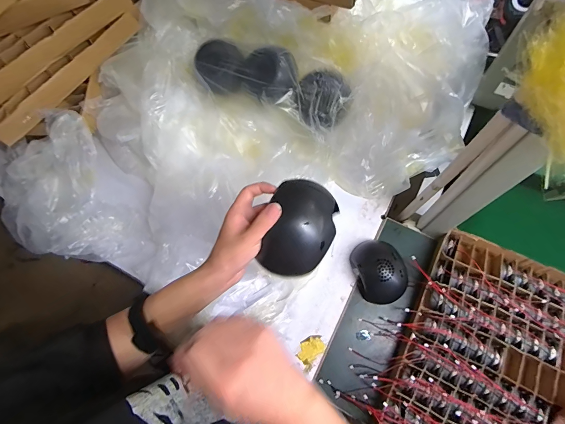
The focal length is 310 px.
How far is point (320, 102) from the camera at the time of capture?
0.68m

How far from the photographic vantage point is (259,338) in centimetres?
28.1

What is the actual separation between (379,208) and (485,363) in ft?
1.15

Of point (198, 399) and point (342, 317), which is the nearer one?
point (198, 399)

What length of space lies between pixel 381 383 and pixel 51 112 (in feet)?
2.84

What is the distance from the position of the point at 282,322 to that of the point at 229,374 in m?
0.41

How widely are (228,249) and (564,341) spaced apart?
2.112 ft

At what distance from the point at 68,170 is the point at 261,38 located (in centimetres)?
52.2

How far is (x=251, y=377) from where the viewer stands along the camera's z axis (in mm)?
265

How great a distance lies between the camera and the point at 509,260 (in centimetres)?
62.9

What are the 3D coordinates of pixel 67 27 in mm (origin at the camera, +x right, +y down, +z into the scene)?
(-445, -384, 648)

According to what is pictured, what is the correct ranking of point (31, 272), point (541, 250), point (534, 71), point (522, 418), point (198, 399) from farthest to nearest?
1. point (31, 272)
2. point (541, 250)
3. point (522, 418)
4. point (198, 399)
5. point (534, 71)

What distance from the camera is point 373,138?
26.34 inches

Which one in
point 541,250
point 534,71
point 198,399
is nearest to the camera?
point 534,71

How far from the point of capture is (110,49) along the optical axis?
2.418 feet

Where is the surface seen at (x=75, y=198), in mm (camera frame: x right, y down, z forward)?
(-449, -31, 694)

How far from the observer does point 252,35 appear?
730mm

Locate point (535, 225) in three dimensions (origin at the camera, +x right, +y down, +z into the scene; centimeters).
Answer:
(55.5, 2.8, 67.4)

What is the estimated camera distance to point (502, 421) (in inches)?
21.29

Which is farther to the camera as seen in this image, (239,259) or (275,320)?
(275,320)

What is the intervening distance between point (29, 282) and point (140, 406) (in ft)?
5.59

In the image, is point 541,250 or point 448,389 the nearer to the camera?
point 448,389

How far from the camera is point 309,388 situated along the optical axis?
11.71 inches
